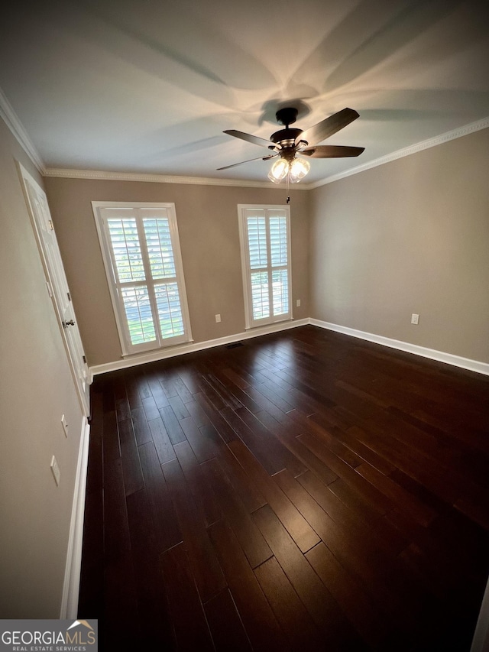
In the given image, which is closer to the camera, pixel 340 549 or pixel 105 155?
pixel 340 549

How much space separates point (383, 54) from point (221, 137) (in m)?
1.32

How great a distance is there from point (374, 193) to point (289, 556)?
389cm

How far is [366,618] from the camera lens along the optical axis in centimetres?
96

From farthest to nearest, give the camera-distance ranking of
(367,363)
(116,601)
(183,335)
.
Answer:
(183,335) → (367,363) → (116,601)

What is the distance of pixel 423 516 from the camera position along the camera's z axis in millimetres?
1313

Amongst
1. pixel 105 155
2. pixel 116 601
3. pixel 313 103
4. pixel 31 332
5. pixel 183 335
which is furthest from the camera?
pixel 183 335

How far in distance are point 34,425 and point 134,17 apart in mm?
1836

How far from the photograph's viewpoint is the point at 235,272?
3.87 meters

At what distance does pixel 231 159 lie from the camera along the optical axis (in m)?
2.75

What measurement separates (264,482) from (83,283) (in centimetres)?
299

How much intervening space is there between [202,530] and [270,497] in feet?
1.38

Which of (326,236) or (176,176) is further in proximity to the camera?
(326,236)

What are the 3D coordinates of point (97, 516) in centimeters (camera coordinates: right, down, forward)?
(-88, 114, 144)

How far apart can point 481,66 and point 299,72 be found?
1129 millimetres

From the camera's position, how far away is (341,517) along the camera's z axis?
133 centimetres

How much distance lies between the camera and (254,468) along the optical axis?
5.50 feet

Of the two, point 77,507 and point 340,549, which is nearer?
point 340,549

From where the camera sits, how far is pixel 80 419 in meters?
2.08

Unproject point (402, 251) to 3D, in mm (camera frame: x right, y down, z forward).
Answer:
(2015, -956, 3086)

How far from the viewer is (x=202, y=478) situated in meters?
1.63

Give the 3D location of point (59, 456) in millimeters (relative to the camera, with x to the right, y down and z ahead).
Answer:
(-1027, 725, 1340)

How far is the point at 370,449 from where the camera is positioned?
69.2 inches
